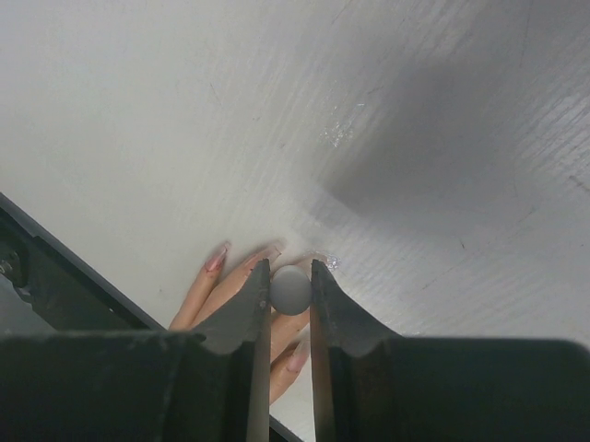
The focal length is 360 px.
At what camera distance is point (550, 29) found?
0.325ft

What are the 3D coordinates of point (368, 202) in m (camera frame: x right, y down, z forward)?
(0.030, -0.010, 0.152)

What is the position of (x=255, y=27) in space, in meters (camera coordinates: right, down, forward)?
(-0.015, -0.075, 0.136)

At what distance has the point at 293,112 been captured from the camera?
147 millimetres

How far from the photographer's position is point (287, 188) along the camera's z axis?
16.7cm

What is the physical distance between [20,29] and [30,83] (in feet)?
0.099

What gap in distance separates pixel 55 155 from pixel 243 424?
0.804 ft

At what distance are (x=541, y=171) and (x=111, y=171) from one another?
22.1 cm

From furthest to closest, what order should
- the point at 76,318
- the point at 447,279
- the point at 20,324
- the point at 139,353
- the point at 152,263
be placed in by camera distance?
the point at 20,324, the point at 76,318, the point at 152,263, the point at 447,279, the point at 139,353

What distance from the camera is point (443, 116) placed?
4.81 inches

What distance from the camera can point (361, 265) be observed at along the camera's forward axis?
0.170 meters

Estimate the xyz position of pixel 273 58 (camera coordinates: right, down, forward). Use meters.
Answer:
(-0.009, -0.065, 0.139)

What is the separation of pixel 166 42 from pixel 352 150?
0.312 ft

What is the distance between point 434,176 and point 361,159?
0.028m

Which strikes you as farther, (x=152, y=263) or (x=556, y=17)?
(x=152, y=263)

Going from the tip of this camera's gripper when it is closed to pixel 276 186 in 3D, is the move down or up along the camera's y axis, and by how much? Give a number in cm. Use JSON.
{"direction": "up", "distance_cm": 3.6}

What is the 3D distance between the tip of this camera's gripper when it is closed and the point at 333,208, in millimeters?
33

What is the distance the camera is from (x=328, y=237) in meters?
0.171

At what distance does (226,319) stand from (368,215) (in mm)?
87

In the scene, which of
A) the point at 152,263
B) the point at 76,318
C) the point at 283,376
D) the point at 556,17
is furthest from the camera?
the point at 76,318

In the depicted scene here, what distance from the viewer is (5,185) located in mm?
295

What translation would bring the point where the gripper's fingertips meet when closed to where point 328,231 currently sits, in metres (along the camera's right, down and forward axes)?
(0.017, -0.015, 0.020)

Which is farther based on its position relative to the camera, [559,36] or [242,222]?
[242,222]

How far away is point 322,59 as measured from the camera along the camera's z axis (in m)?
0.131

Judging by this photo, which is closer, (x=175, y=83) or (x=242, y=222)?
(x=175, y=83)

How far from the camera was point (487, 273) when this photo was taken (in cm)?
14.4

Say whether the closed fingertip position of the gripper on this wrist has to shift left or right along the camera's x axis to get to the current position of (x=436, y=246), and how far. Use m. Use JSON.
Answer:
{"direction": "right", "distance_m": 0.059}
